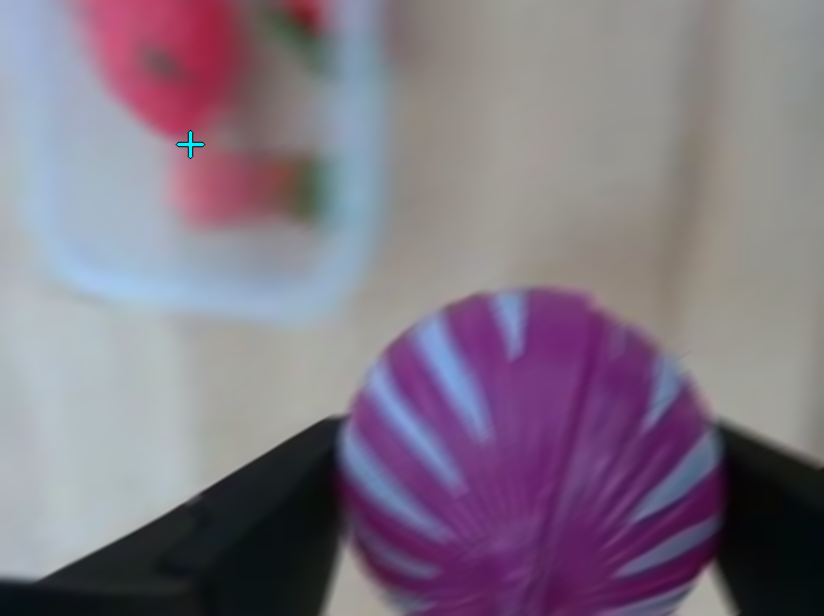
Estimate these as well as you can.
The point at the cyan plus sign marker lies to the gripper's left.
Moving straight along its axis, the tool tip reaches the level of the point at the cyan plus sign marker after 13.5 centimeters.
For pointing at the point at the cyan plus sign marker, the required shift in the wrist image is up.
